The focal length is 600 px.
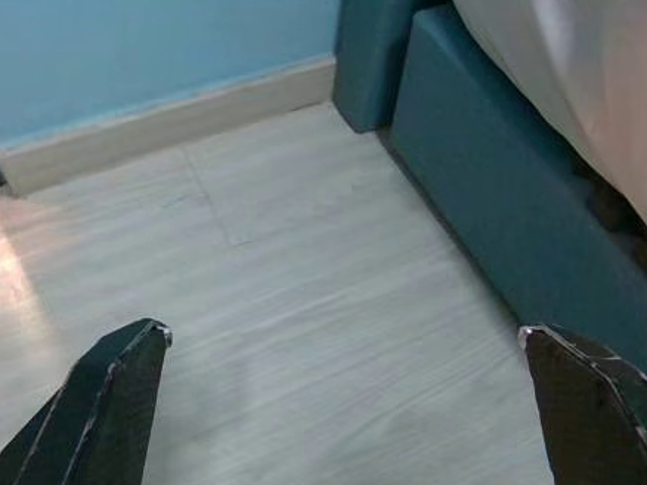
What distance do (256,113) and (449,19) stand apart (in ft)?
1.01

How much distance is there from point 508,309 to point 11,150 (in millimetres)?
597

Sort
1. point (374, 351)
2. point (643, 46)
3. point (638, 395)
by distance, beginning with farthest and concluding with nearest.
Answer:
1. point (374, 351)
2. point (643, 46)
3. point (638, 395)

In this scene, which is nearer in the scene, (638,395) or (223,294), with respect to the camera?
(638,395)

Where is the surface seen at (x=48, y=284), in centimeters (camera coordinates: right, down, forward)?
(-30.4, 4.6, 65.1)

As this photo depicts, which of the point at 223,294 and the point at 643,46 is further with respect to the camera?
the point at 223,294

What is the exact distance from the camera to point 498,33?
1.695ft

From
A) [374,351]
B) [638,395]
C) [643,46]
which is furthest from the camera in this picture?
[374,351]

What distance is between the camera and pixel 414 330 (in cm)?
67.0

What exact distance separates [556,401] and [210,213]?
0.66 meters

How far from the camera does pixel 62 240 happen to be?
68.5 centimetres

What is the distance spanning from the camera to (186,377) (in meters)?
0.61

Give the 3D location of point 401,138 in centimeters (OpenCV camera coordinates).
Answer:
(9.5, -13.0, 76.1)

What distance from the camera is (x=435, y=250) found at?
2.426ft

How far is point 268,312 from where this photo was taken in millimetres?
662

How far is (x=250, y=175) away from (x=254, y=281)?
15.7cm

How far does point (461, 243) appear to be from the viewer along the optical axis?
2.455ft

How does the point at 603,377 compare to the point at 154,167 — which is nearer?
the point at 603,377

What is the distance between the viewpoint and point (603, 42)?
0.41m

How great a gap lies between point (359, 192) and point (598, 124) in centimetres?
37.2

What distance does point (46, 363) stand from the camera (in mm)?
599

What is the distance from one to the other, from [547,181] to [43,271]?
52.8cm

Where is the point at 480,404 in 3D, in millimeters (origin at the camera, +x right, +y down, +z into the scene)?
(163, 169, 626)
